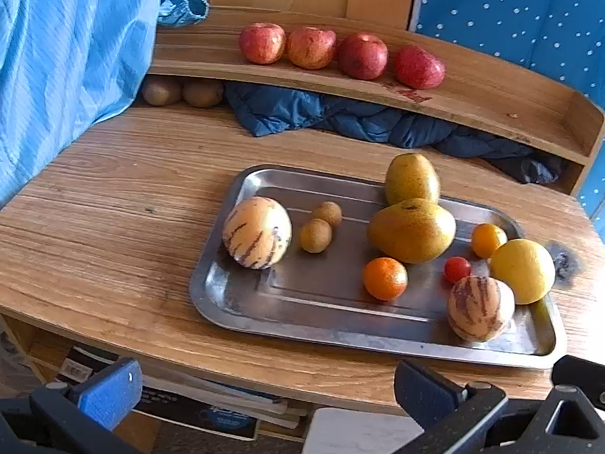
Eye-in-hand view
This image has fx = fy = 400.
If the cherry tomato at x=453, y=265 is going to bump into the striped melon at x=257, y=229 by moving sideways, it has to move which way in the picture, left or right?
left

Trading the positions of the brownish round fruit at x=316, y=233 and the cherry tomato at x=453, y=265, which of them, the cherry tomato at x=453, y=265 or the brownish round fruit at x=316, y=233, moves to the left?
the cherry tomato

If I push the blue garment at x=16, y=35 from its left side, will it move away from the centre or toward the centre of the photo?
toward the centre

